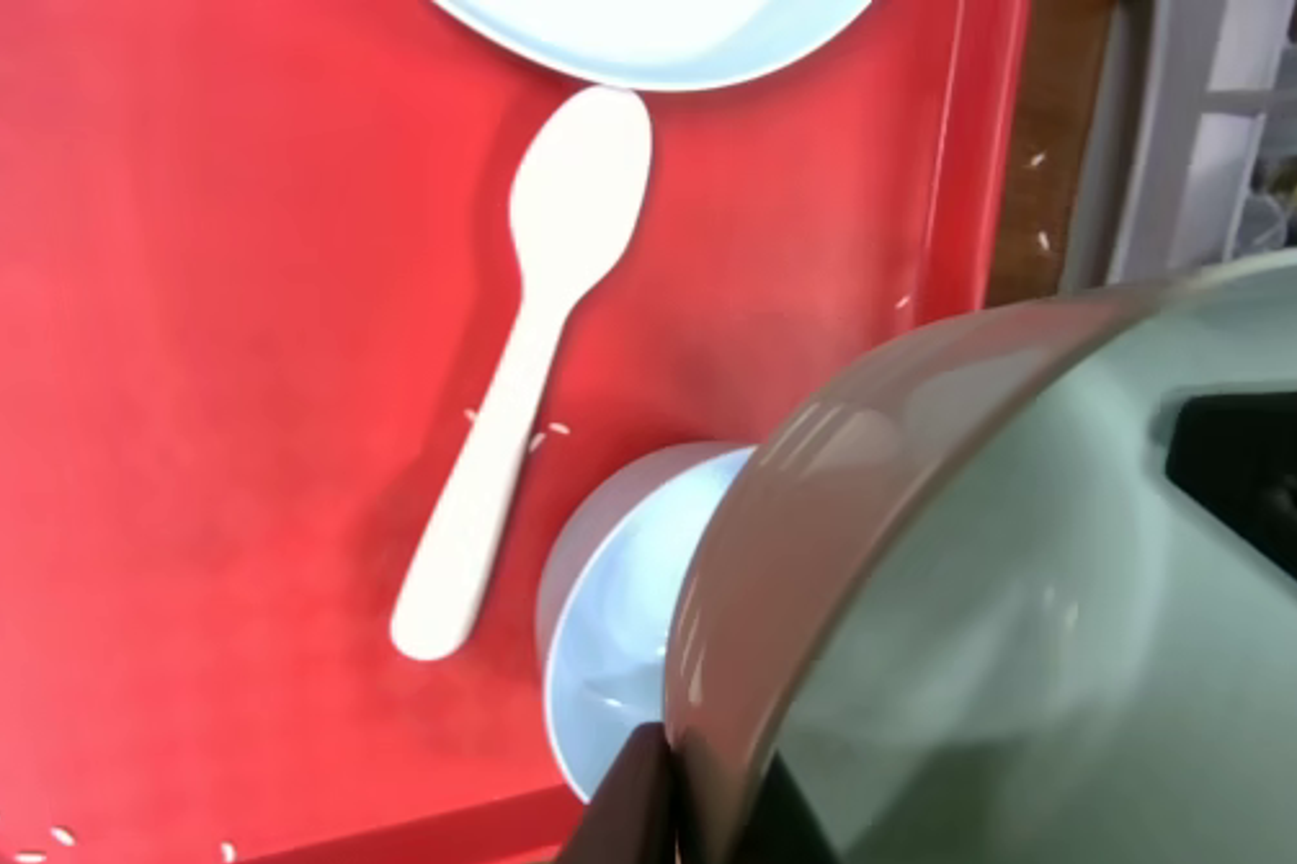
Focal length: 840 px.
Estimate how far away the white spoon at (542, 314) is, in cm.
22.2
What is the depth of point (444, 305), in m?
0.21
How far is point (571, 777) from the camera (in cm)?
21.2
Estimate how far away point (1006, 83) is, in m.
0.26
